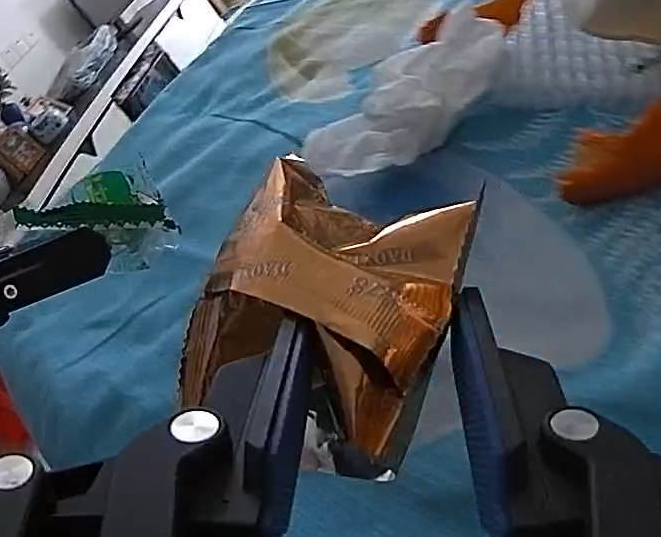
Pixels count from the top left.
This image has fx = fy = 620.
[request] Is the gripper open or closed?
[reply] The gripper is open, with a clear gap between its jaws.
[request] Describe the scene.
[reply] A black gripper is positioned at a crumpled, shiny copper-coloured wrapper above a blue patterned cloth. A green and clear wrapper lies to the left, with crumpled white material and orange items further back. Shelves or drawers and assorted household items are visible in the upper left.
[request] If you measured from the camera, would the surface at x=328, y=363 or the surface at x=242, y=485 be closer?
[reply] The surface at x=242, y=485.
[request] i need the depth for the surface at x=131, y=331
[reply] Approximately 28.0 cm.
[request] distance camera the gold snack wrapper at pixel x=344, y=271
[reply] Approximately 12.4 cm.
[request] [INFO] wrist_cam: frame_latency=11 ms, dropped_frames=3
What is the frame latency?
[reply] 11 ms
